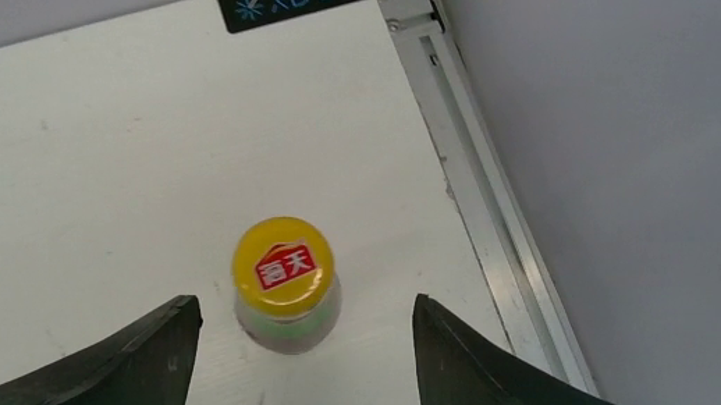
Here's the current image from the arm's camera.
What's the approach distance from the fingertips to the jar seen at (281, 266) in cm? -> Around 2.3 cm forward.
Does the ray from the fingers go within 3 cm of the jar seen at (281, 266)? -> yes
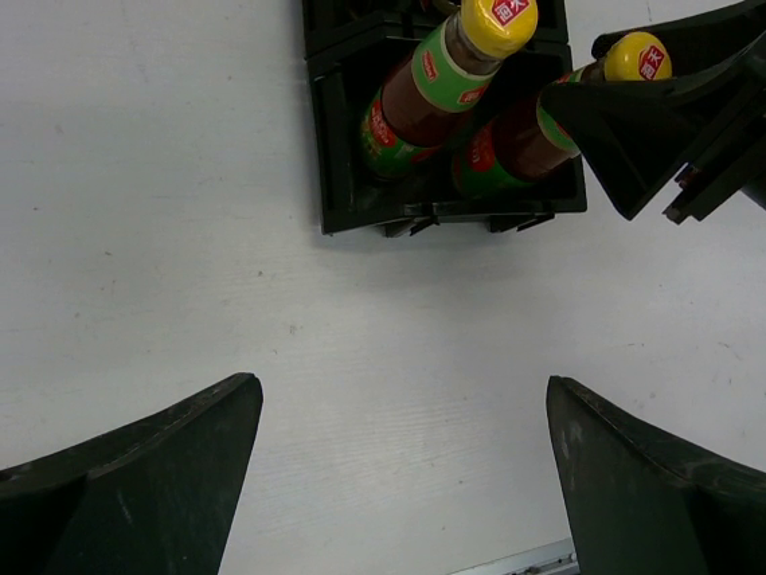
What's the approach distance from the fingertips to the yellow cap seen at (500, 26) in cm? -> Around 15.8 cm forward.
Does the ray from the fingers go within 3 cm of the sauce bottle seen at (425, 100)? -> yes
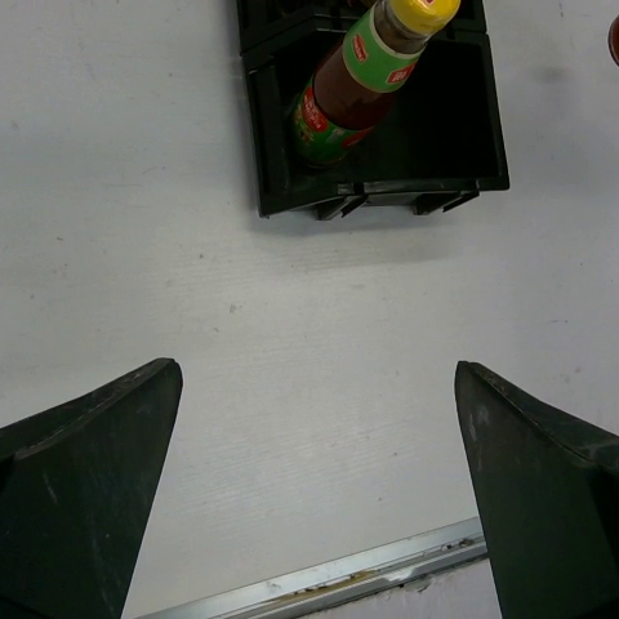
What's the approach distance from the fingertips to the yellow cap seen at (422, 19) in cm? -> Around 17.0 cm forward.
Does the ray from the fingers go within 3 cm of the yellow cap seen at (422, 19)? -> no
